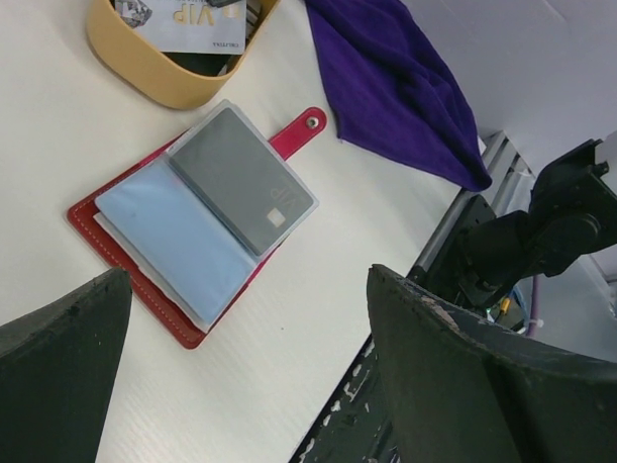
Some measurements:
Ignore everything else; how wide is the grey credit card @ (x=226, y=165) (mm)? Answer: Roughly 56 mm
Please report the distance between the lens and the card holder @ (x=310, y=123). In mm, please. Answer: Roughly 348 mm
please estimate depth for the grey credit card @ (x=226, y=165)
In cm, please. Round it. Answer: Roughly 29 cm
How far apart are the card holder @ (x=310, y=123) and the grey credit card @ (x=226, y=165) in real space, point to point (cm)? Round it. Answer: Roughly 10 cm
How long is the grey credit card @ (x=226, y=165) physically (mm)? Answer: Roughly 89 mm
